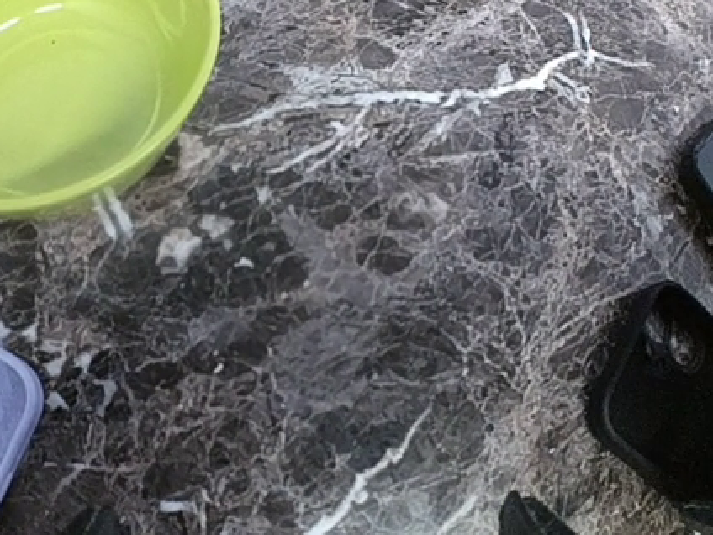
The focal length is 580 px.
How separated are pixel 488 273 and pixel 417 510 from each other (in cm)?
8.7

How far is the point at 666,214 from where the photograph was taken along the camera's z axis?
0.797 feet

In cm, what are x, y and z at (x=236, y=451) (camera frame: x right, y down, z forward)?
(-3.6, 5.7, 17.0)

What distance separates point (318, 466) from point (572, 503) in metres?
0.098

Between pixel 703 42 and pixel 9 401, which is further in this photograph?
pixel 703 42

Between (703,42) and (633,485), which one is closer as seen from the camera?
(633,485)

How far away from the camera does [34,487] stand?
149 mm

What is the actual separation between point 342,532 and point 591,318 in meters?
0.123

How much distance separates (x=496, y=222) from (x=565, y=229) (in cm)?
3.2

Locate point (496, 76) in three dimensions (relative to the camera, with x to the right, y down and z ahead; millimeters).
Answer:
(62, -81, 236)

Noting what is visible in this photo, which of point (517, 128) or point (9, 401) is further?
point (517, 128)

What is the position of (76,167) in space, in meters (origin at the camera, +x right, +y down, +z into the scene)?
(-0.090, -0.032, 0.170)

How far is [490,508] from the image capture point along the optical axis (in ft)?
0.609

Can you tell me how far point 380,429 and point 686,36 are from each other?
29.0cm

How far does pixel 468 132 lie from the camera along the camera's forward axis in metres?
0.223

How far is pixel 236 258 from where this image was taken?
186mm

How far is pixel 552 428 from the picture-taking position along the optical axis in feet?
0.654

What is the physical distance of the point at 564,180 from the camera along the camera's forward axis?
231 millimetres

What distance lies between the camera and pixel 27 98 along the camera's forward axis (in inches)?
6.65

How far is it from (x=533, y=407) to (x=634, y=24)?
21.9cm

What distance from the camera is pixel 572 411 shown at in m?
0.203

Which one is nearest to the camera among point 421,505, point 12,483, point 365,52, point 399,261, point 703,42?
point 12,483

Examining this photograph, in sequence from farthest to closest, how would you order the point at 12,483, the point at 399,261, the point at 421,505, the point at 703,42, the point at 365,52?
1. the point at 703,42
2. the point at 365,52
3. the point at 399,261
4. the point at 421,505
5. the point at 12,483
